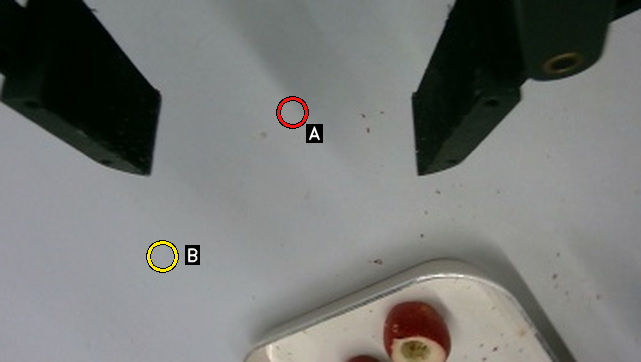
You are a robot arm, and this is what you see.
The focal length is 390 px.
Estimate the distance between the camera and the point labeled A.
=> 15.7 cm.
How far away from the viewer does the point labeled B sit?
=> 20.8 cm.
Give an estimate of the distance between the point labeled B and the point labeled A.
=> 11.3 cm.
